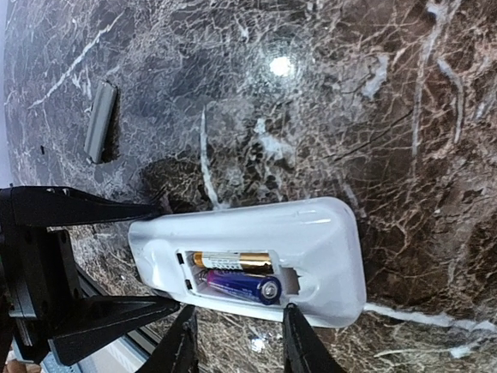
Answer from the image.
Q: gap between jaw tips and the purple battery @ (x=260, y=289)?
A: Approximately 1.4 cm.
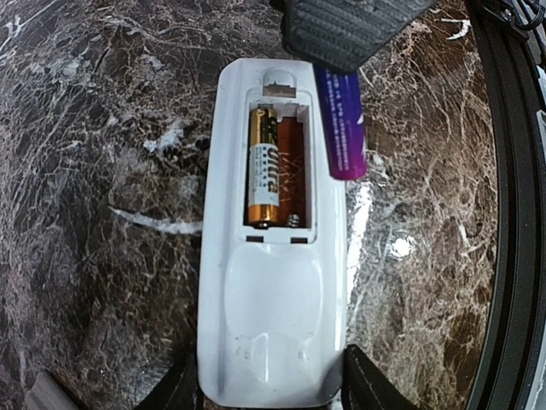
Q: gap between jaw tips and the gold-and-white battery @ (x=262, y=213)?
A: Approximately 5.2 cm.
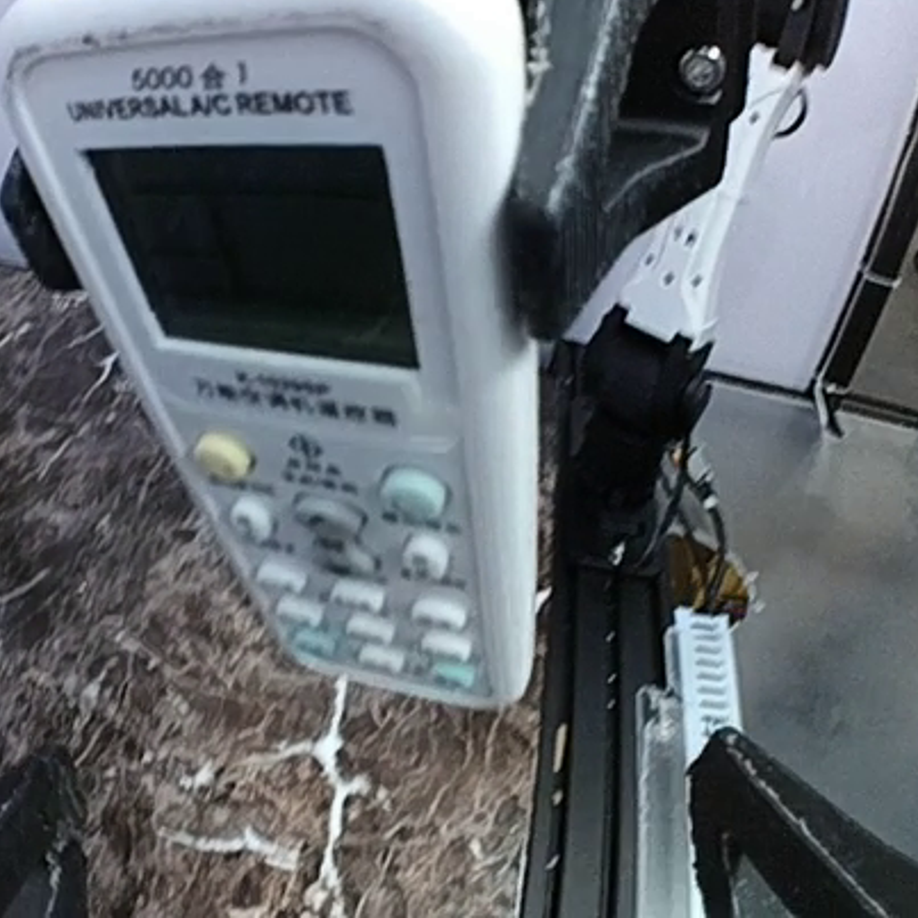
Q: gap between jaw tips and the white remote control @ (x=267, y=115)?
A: Approximately 8.2 cm.
